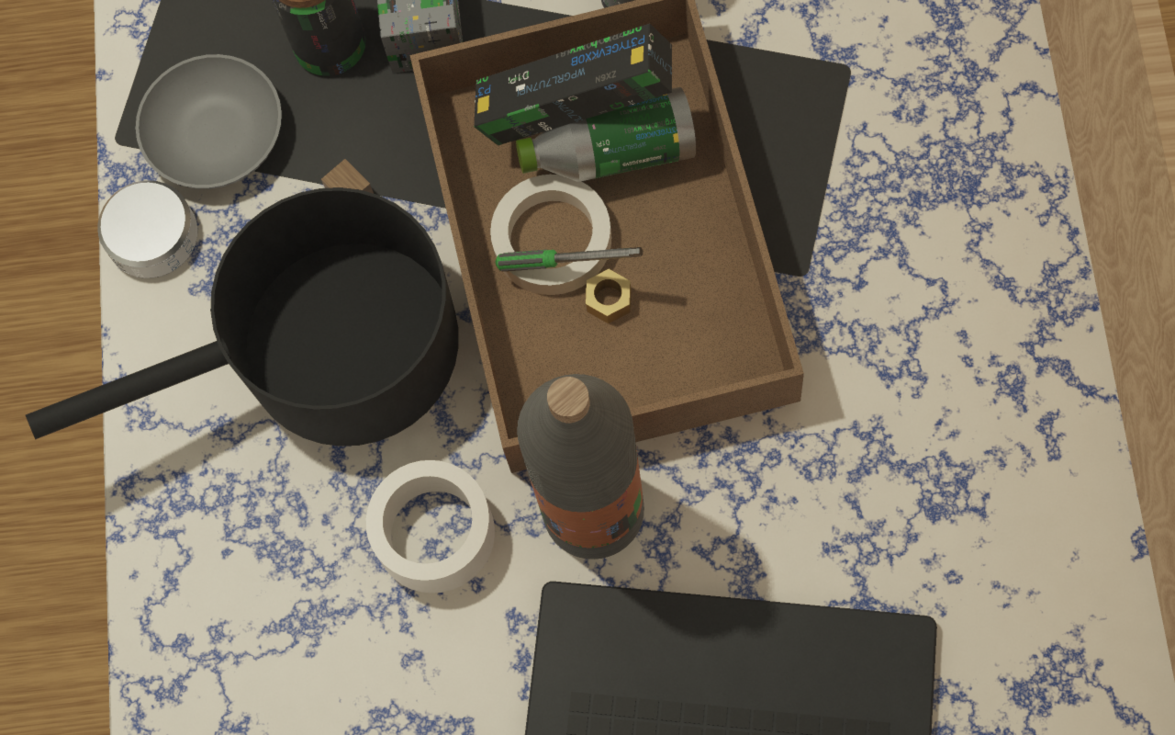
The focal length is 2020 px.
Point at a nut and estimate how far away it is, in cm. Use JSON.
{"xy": [602, 283], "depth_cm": 179.6}
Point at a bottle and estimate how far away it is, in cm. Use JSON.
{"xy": [615, 141], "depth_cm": 177.5}
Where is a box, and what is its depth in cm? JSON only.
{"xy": [574, 84], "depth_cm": 173.5}
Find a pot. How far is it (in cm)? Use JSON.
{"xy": [316, 322], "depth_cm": 181.5}
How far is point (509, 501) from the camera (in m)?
1.753
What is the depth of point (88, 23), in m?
3.018
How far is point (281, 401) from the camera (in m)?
1.674
